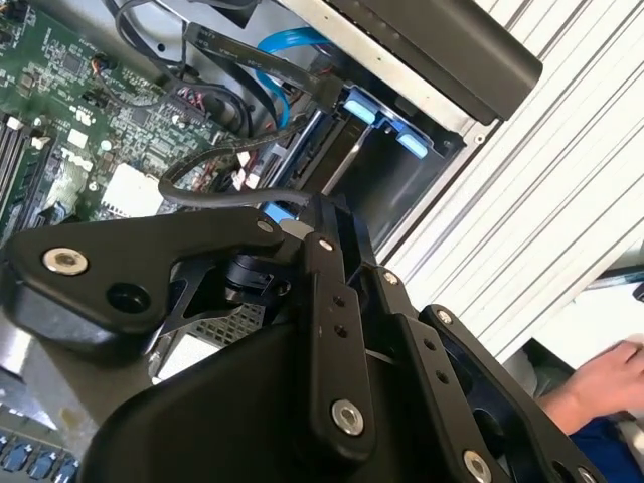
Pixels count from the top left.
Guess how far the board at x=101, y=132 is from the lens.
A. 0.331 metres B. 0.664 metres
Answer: A.
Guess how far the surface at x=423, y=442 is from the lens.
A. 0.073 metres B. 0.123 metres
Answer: A.
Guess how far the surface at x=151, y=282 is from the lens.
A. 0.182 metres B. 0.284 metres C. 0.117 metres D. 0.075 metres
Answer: D.
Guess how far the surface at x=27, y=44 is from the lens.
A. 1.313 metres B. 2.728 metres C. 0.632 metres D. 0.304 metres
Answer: D.
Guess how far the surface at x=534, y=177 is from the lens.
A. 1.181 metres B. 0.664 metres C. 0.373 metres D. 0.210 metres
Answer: C.
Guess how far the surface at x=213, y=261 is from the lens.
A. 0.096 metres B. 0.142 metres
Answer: A.
